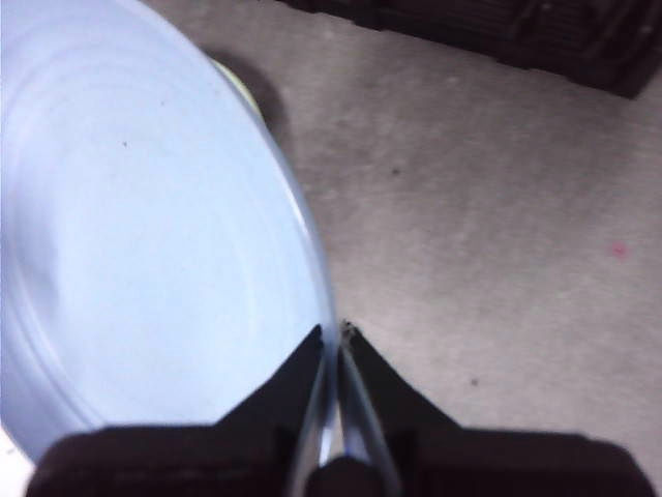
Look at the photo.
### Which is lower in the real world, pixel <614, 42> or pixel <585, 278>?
pixel <585, 278>

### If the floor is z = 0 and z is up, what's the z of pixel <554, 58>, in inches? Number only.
0.7

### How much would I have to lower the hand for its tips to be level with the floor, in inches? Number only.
9.0

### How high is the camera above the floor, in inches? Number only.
13.9

